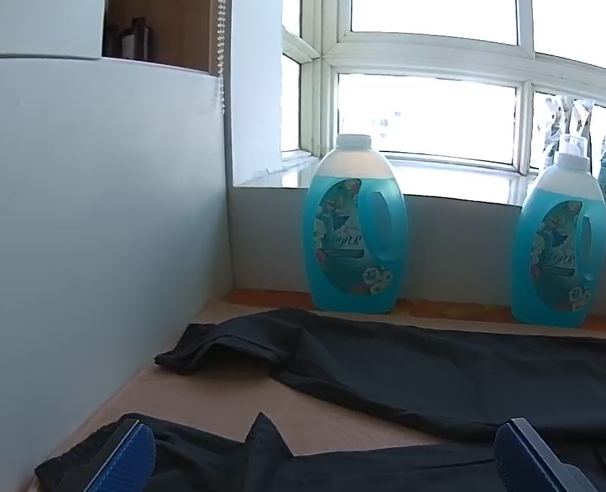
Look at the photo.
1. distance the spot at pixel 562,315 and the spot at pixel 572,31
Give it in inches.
47.6 inches
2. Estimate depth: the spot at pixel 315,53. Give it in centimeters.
126.5 centimeters
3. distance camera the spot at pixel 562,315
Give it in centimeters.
55.0 centimeters
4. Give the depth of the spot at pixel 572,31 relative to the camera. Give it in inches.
43.1 inches
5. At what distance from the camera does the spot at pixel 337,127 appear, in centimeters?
143.2 centimeters
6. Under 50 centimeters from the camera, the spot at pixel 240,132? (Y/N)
N
